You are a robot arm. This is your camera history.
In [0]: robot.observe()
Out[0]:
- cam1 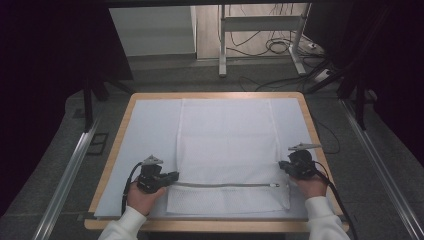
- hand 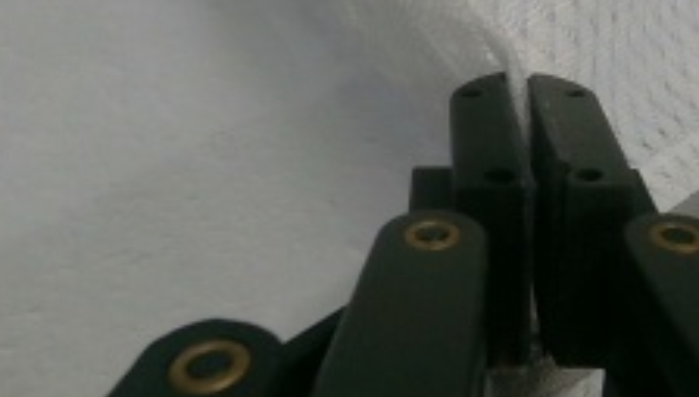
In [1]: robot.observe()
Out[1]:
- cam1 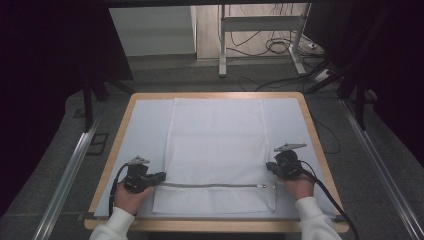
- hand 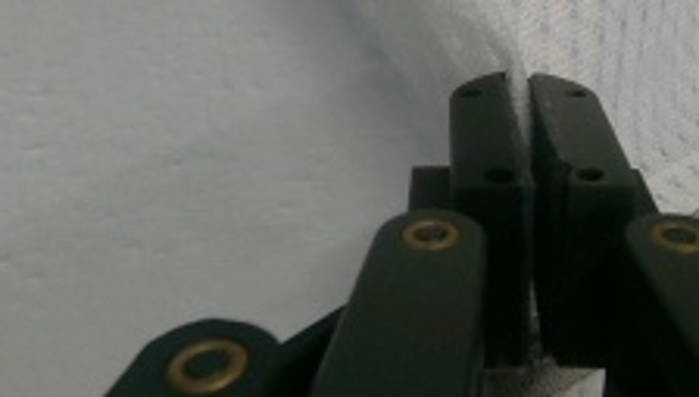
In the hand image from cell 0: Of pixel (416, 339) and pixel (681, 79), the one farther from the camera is pixel (681, 79).
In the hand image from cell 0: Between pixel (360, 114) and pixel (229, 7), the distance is 3.4 cm.
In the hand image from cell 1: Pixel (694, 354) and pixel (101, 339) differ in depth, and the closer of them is pixel (694, 354).
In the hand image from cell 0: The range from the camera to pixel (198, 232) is 12.5 cm.
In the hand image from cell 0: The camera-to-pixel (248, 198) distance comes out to 12.9 cm.
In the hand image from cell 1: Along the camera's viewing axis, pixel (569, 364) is 8.6 cm out.
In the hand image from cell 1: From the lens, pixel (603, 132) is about 9.0 cm away.
